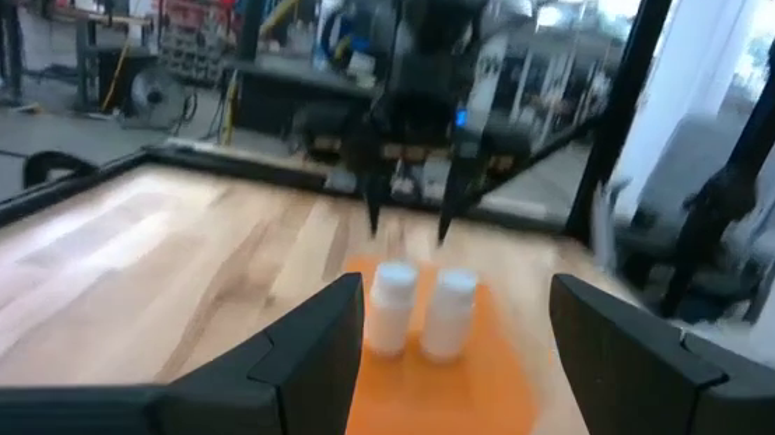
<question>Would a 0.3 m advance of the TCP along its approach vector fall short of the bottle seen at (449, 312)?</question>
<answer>nope</answer>
